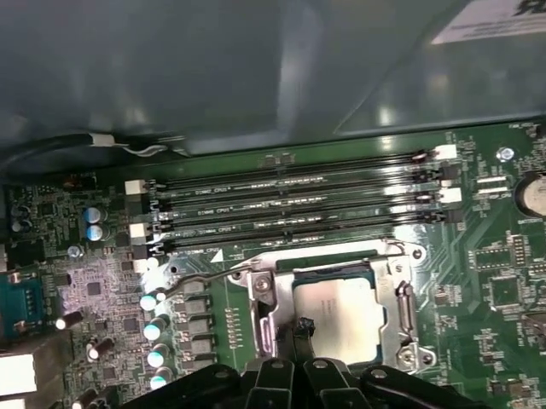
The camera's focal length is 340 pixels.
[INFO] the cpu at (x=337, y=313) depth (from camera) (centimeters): 16.9
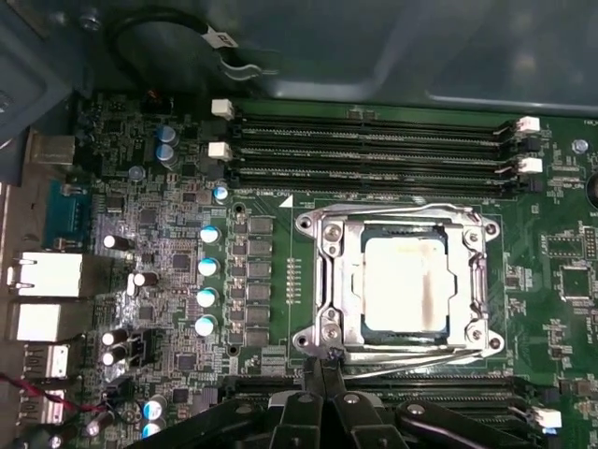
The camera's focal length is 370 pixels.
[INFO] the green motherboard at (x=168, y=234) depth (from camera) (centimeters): 17.7
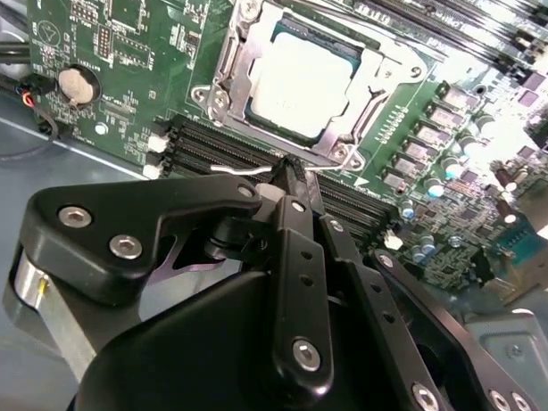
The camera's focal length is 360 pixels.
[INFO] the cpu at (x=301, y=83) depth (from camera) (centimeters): 17.2
